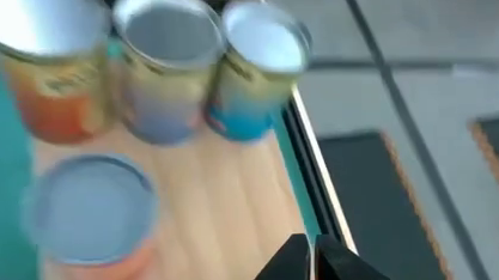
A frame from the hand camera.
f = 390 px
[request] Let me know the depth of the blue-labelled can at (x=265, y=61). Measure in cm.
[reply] 26.6 centimeters.
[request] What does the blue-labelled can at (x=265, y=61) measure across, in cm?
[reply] 5.4 centimeters.
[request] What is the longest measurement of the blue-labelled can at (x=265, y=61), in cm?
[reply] 10.7 centimeters.
